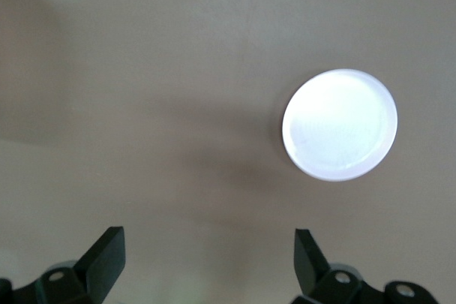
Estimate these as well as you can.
I'd like to know the vertical offset, gripper frame, from my fingers' line to the white plate located at (340,121). In cm, please. No need to be exact.
Up by 4 centimetres.
Guess how far the white plate located at (340,121) is from the lens. In cm, please. No need to be exact.
Around 49 centimetres.
I need to line up with the white plate located at (340,121). How far sideways in cm? No need to be exact.
Right by 20 centimetres.
